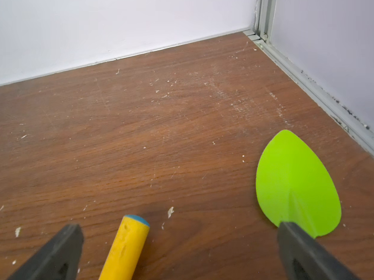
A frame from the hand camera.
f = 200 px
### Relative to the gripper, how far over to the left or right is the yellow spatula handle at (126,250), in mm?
40 millimetres left

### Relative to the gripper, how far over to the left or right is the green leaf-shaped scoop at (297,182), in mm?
140 millimetres right

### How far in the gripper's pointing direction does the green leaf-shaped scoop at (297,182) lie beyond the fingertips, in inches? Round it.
about 4 inches

